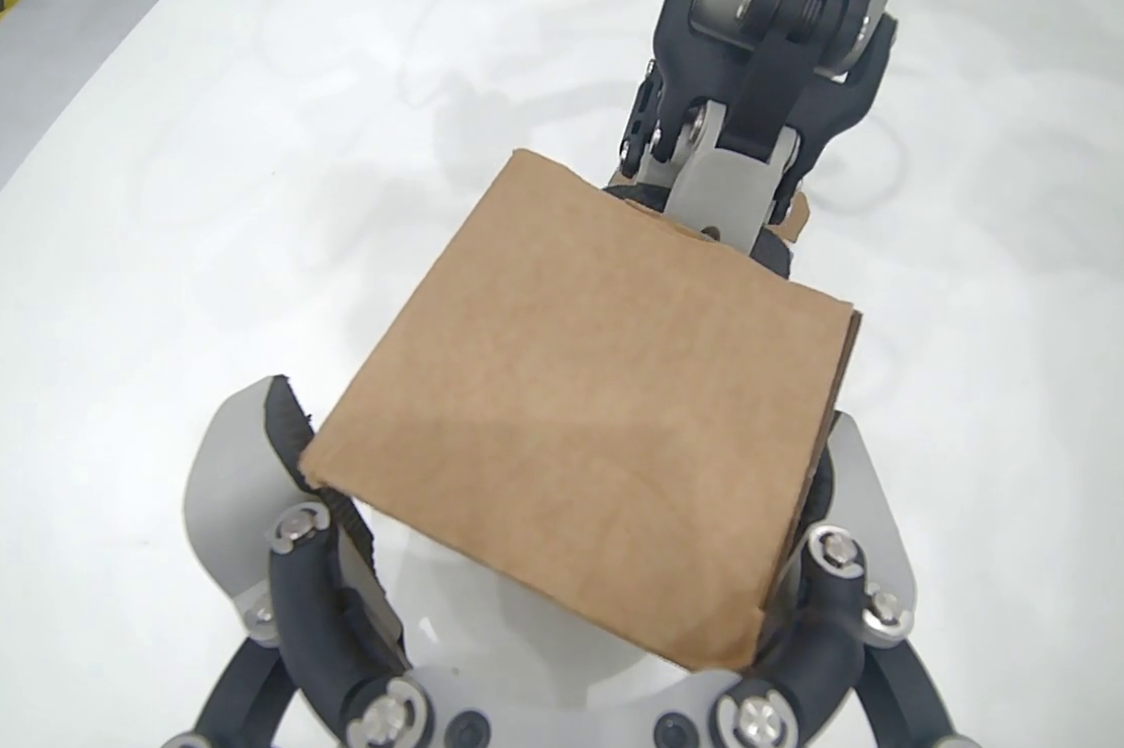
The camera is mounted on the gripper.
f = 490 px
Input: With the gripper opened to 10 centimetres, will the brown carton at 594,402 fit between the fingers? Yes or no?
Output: Yes.
